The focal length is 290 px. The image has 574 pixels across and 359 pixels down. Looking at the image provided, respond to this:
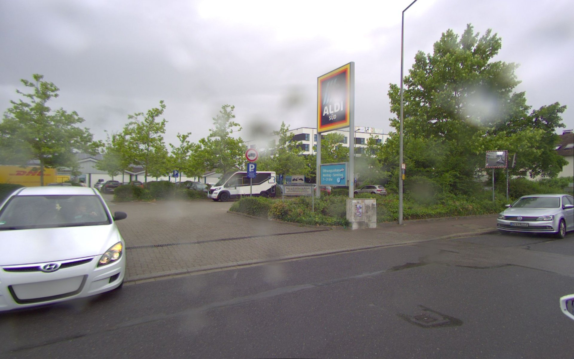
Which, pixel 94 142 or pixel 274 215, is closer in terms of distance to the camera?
pixel 274 215

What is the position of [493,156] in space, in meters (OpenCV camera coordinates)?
(11.67, -1.38, 16.79)

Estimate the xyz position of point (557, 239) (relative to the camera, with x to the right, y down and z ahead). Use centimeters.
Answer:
(792, 164, 871)

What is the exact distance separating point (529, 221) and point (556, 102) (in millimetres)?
19018

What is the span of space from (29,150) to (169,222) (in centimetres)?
1645

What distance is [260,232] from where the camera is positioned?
29.5ft

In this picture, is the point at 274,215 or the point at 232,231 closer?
the point at 232,231

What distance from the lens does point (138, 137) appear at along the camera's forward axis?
24304 millimetres

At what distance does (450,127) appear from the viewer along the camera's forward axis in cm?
1831

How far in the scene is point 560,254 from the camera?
21.9 ft

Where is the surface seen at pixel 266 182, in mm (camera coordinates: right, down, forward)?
(-2149, 22, 28243)

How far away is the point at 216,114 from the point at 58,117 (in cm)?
1336

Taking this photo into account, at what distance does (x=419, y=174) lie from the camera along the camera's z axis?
616 inches

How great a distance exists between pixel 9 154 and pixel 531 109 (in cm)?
3688

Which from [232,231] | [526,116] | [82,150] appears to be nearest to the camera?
[232,231]

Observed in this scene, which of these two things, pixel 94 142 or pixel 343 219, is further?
pixel 94 142

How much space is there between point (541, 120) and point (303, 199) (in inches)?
876

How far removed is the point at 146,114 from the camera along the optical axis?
25.8 meters

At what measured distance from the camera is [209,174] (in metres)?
77.0

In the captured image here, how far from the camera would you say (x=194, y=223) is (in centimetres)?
1015

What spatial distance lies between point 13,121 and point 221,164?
15.4 m

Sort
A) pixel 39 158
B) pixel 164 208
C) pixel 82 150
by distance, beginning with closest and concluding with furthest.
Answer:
pixel 164 208, pixel 39 158, pixel 82 150

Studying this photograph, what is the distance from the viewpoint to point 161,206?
16973mm
